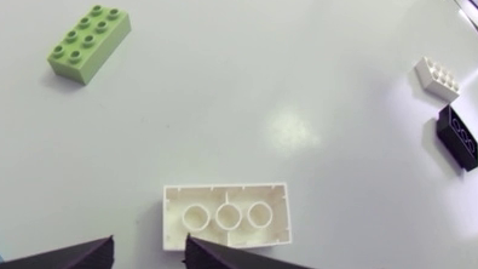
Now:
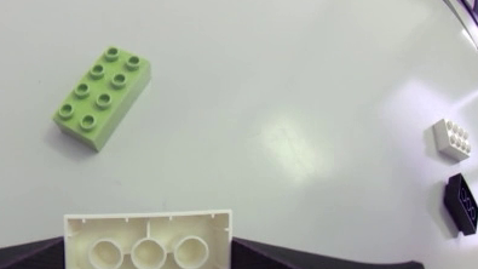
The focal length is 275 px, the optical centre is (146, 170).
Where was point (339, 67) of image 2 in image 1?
[307, 13]
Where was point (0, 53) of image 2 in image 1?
[6, 27]
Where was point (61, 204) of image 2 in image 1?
[51, 128]
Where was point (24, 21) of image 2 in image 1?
[26, 2]
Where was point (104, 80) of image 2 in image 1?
[90, 28]
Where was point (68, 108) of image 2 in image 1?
[59, 48]
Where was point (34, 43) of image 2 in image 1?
[35, 16]
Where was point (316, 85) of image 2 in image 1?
[284, 26]
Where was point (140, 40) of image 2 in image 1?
[123, 4]
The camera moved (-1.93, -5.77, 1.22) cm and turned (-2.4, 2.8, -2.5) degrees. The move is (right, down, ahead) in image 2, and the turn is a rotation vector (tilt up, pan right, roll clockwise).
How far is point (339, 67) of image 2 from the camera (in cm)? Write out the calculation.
Match in image 1: (307, 13)
Lens distortion: too large to triangulate
Depth by eye ≈ 18.1 cm
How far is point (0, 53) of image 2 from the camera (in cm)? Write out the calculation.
Match in image 1: (6, 27)
Lens distortion: too large to triangulate
Depth by eye ≈ 19.5 cm
